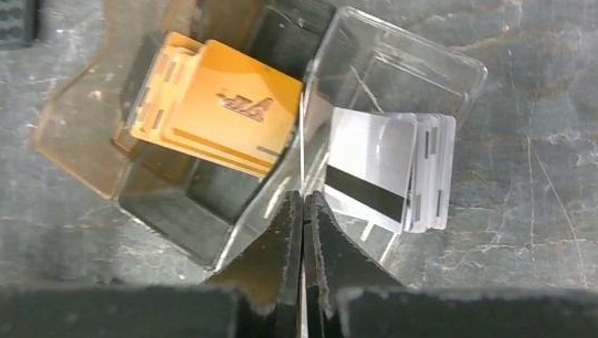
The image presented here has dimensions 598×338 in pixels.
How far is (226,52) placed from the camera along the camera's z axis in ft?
0.874

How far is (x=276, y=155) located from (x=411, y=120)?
3.83 inches

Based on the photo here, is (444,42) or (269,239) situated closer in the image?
(269,239)

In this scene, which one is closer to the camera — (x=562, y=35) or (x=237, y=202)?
(x=562, y=35)

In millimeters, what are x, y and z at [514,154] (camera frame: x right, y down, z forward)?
(124, -9, 271)

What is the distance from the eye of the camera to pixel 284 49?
0.320 meters

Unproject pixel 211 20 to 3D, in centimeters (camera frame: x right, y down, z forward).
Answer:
(-5.2, -8.9, 28.2)

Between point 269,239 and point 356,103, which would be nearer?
point 269,239

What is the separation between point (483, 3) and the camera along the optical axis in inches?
10.87

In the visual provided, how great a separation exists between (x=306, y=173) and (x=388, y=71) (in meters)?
0.083

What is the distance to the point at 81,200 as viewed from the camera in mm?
389

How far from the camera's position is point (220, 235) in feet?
1.101

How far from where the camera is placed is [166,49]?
27.3cm

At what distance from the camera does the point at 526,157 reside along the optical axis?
0.883ft

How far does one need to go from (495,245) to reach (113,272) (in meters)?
0.280

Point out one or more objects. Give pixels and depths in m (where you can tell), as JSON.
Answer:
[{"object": "brown translucent box", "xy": [81, 128], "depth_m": 0.379}, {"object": "clear plastic tray", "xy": [425, 63]}]

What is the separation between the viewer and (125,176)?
297mm

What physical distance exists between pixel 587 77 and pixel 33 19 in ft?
1.363
